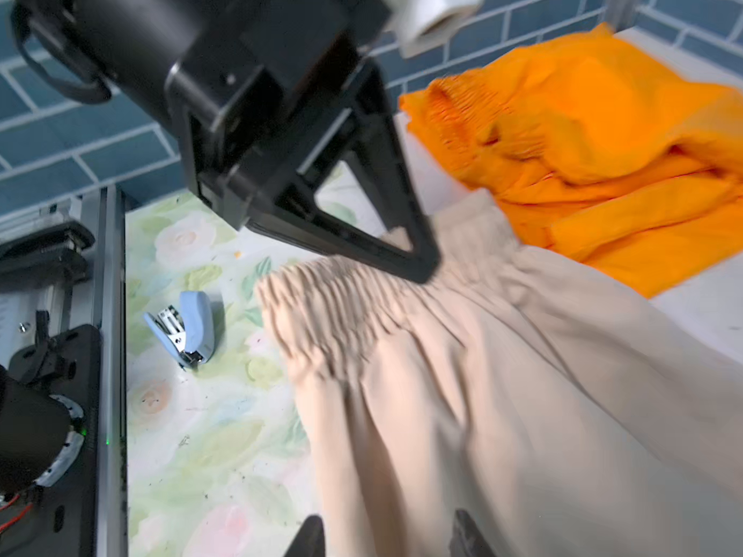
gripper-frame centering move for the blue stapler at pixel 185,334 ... 5.9 in left, then 2.1 in down
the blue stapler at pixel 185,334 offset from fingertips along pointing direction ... 7.5 in
